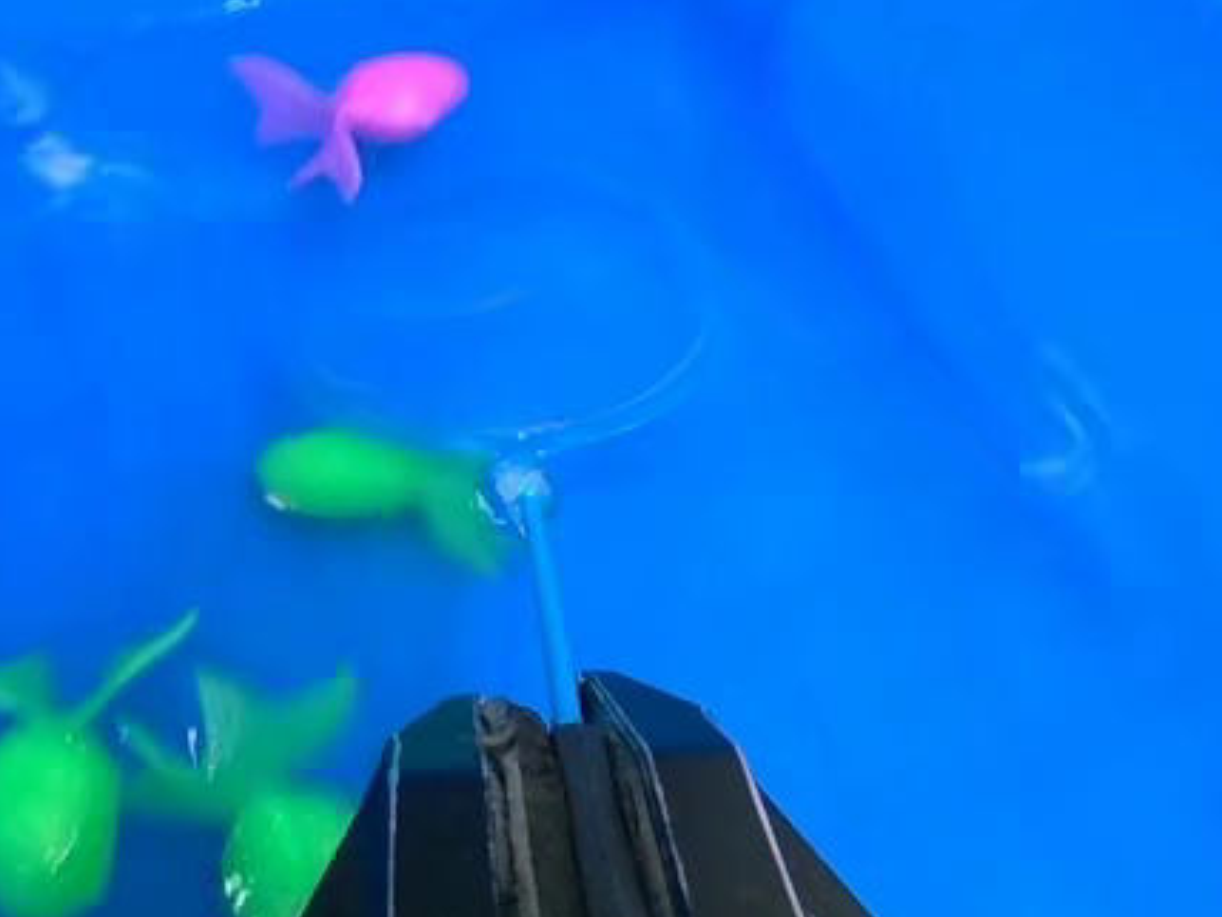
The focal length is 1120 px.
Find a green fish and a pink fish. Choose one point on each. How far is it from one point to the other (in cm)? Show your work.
Green fish: pixel (331, 474), depth: about 16.7 cm
Pink fish: pixel (394, 98), depth: about 19.5 cm
Gap across the image: about 7.1 cm
Depth gap = 19.5 - 16.7 = 2.8 cm
Straight-line distance = sqrt(gap across the image^2 + depth gap^2) = sqrt(7.1^2 + 2.8^2) = 7.6 cm
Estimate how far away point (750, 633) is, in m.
0.16
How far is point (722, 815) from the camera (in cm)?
6.9
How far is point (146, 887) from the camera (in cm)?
13.4
